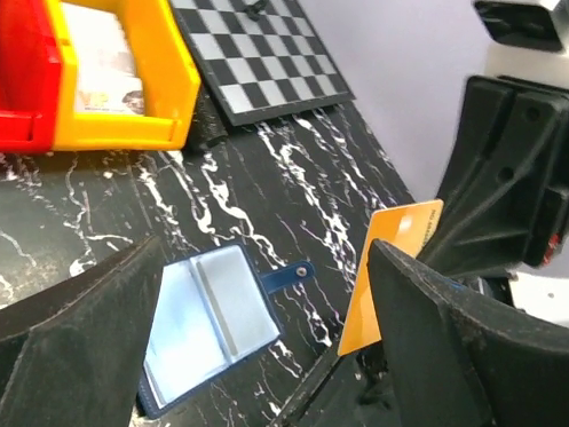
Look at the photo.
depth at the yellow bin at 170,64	39.5 centimeters.
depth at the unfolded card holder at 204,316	37.7 centimeters.
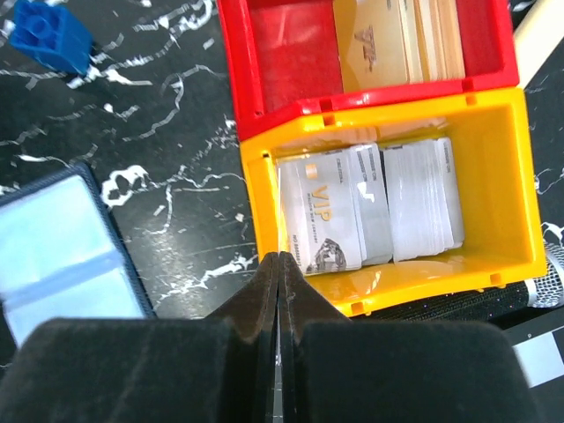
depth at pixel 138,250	27.7 centimeters.
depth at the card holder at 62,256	26.6 centimeters.
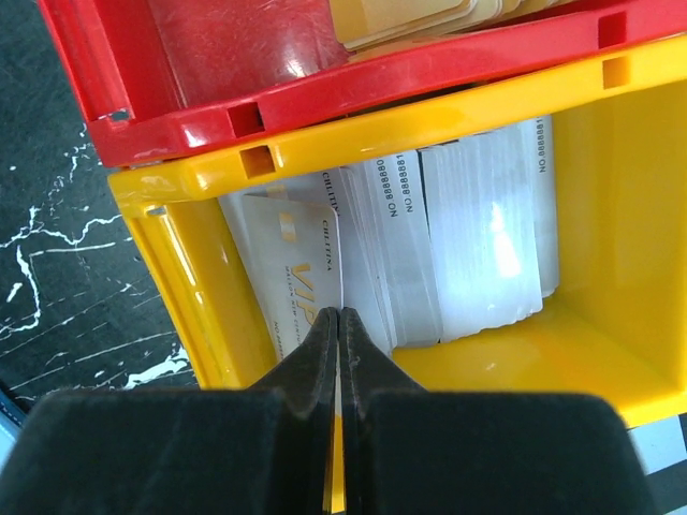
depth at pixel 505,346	18.4 centimeters.
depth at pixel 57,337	19.2 centimeters.
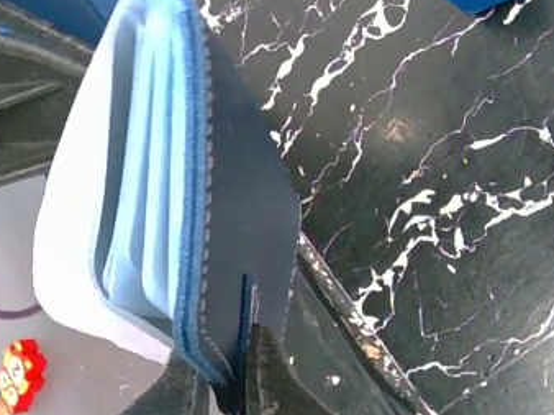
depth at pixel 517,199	35.1 centimeters.
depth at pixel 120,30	12.2 centimeters.
